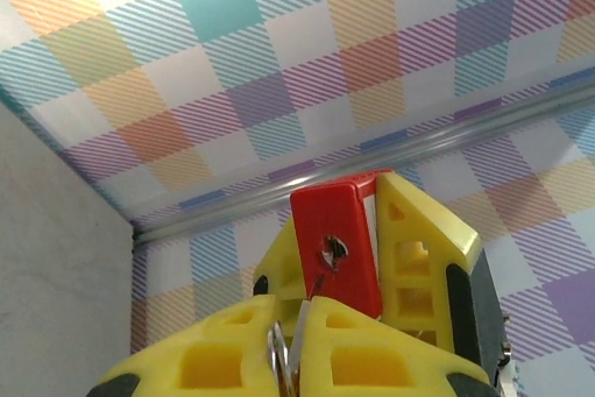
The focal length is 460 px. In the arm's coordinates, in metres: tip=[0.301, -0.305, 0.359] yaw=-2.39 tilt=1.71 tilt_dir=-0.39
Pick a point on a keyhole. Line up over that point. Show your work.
Keyhole: at (332, 248)
Going straight down, the gripper lands: left of the image
Gap right in the image ≈ -0.004 m
Gap up in the image ≈ 0.037 m
Image right, in the arm's axes = (cos(yaw), sin(yaw)) = (cos(-2.39), sin(-2.39)) = (-0.731, -0.683)
Image up, in the arm's axes = (-sin(yaw), cos(yaw)) = (0.683, -0.731)
Move = gap right · image right + gap up · image up = -0.004 · (-0.731, -0.683) + 0.037 · (0.683, -0.731) = (0.028, -0.024) m
New position = tip + move = (0.301, -0.305) + (0.028, -0.024) = (0.329, -0.329) m
Distance to move = √(0.028² + (-0.024)²) = 0.037 m
Lined up to begin with (within 0.02 m)? 0.037 ≥ 0.02, so no
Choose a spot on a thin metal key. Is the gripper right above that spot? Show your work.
Thin metal key: at (278, 362)
Going straight down, the gripper lands: left of the image
Gap right in the image ≈ -0.006 m, after correcting for the viewing angle (in raw pixels, the point is right of the landing spot)
Gap up in the image ≈ -0.026 m
Image right, in the arm's axes = (cos(yaw), sin(yaw)) = (cos(-2.39), sin(-2.39)) = (-0.731, -0.683)
Image up, in the arm's axes = (-sin(yaw), cos(yaw)) = (0.683, -0.731)
Move = gap right · image right + gap up · image up = -0.006 · (-0.731, -0.683) + (-0.026) · (0.683, -0.731) = (-0.013, 0.023) m
New position = tip + move = (0.301, -0.305) + (-0.013, 0.023) = (0.288, -0.282) m
Distance to move = √((-0.013)² + 0.023²) = 0.026 m
Lined up (within 0.02 m)? 0.026 ≥ 0.02, so no
